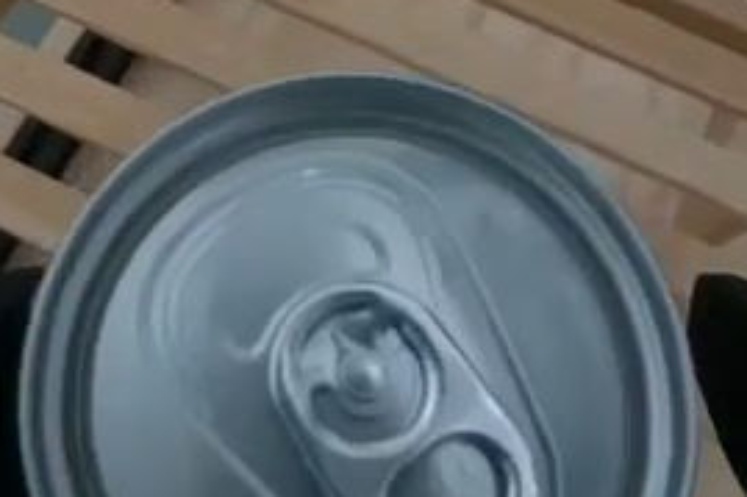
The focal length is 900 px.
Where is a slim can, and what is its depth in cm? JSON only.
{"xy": [359, 417], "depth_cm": 7.4}
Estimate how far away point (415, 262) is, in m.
0.08
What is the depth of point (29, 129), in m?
0.22
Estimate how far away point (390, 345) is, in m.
0.08
